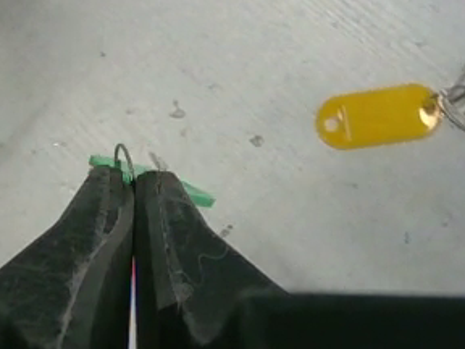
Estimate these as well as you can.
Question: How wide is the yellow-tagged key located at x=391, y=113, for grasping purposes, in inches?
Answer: Maybe 0.8 in.

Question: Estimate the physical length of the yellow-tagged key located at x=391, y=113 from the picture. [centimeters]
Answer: My estimate is 4.9 cm.

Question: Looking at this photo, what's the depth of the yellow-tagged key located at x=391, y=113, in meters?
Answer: It's roughly 0.284 m from the lens.

